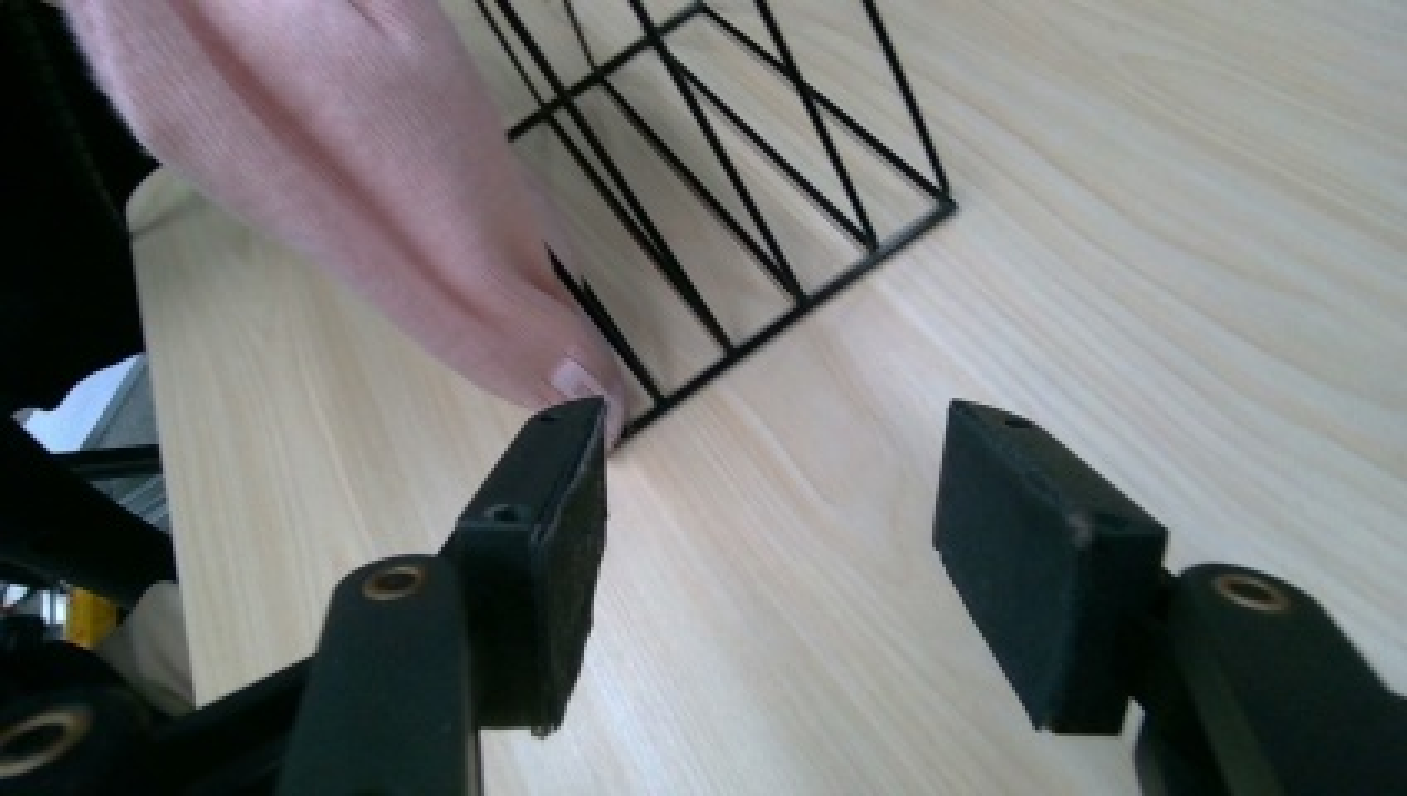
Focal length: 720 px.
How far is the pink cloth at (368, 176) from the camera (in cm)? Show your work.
Physical size: about 6.1 cm
Opposite edges: (313, 256), (460, 48)
Apparent size = sqrt((460 - 313)^2 + (256 - 48)^2) = 255 px
Depth = focal length * physical size / apparent size = 720 * 6.1 / 255 = 17.2 cm
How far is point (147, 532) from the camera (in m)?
0.539
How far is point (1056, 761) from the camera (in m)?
0.177
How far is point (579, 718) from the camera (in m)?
0.220
